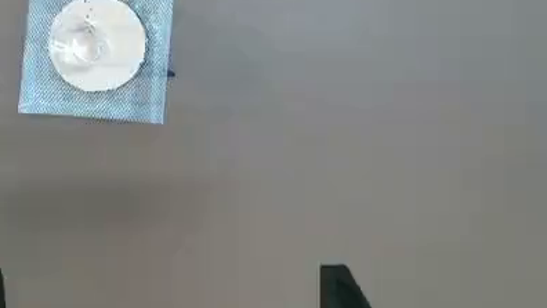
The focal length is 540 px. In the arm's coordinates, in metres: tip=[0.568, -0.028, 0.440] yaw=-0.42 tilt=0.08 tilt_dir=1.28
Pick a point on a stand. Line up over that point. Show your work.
Stand: pixel (94, 44)
Going straight down, the gripper lands at: (195, 118)
Offset right in the image ≈ -0.081 m
Offset up in the image ≈ 0.077 m
Image right, in the arm's axes = (cos(yaw), sin(yaw)) = (cos(-0.42), sin(-0.42)) = (0.913, -0.408)
Image up, in the arm's axes = (-sin(yaw), cos(yaw)) = (0.408, 0.913)
Move = offset right · image right + offset up · image up = -0.081 · (0.913, -0.408) + 0.077 · (0.408, 0.913) = (-0.043, 0.103) m
Goal = tip + move = (0.568, -0.028) + (-0.043, 0.103) = (0.525, 0.075) m
Distance to move = √((-0.043)² + 0.103²) = 0.112 m
Already lined up (within 0.02 m)? 0.112 ≥ 0.02, so no
